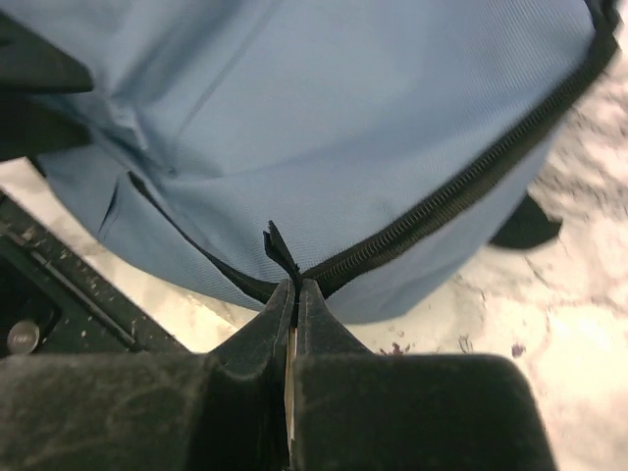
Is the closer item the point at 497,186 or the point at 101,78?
the point at 497,186

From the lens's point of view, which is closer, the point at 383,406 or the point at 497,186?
the point at 383,406

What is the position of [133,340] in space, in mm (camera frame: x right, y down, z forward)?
(-148, 82, 308)

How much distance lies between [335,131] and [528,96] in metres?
0.09

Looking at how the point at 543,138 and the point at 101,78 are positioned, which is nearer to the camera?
the point at 543,138

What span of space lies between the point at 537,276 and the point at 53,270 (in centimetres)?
39.0

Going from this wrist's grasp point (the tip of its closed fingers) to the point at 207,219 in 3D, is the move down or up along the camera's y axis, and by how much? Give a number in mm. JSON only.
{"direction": "up", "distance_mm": 30}

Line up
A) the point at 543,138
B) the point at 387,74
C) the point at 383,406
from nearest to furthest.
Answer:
the point at 383,406, the point at 543,138, the point at 387,74

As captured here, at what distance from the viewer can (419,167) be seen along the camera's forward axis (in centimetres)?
18.5

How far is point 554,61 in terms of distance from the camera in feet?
0.56

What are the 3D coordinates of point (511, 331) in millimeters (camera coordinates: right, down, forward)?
(131, 62, 257)

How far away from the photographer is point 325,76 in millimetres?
213

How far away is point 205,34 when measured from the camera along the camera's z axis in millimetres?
225

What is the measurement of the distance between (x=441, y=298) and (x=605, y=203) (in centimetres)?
13.0

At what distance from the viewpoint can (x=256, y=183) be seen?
8.29 inches

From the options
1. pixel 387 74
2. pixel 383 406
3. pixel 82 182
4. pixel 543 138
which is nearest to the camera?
pixel 383 406

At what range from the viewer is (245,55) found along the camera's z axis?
0.23 metres

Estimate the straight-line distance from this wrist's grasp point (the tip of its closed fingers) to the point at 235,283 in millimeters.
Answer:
67

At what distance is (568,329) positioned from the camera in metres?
0.25

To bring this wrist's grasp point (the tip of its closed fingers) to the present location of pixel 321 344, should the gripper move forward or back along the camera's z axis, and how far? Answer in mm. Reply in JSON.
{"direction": "back", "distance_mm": 65}

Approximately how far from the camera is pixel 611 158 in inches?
10.50

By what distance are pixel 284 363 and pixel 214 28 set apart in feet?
0.71

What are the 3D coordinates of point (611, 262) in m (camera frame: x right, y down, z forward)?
(0.197, 0.016, 0.254)

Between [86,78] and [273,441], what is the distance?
8.42 inches

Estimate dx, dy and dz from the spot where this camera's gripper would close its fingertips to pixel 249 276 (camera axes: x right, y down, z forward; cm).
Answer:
(-3.0, 0.1, 5.7)

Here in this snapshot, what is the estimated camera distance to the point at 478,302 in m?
0.26
